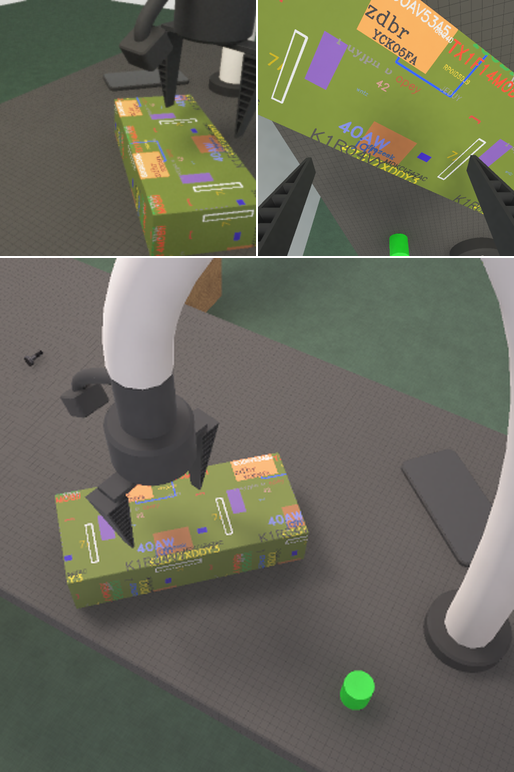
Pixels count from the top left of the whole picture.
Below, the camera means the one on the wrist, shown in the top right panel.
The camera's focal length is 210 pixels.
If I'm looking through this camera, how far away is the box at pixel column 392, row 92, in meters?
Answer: About 0.135 meters.
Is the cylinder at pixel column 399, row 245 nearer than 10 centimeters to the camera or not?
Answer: No
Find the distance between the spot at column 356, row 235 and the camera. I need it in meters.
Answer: Close to 0.334 meters.
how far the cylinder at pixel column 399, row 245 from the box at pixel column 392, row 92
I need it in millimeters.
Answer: The distance is about 272 millimeters.
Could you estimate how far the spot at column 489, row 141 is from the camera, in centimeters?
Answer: It's roughly 15.9 centimeters from the lens.
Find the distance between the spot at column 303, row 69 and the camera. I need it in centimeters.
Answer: Somewhere near 12.6 centimeters.
